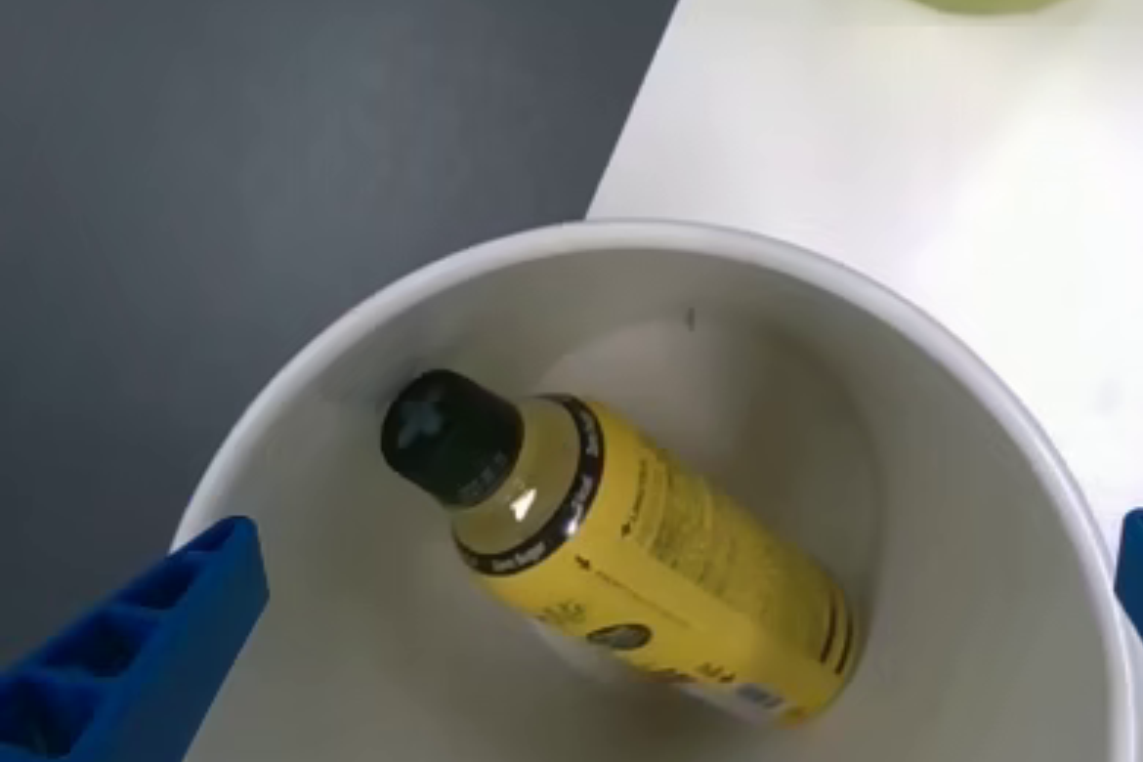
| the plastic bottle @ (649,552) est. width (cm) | 6 |
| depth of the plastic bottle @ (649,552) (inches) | 13 |
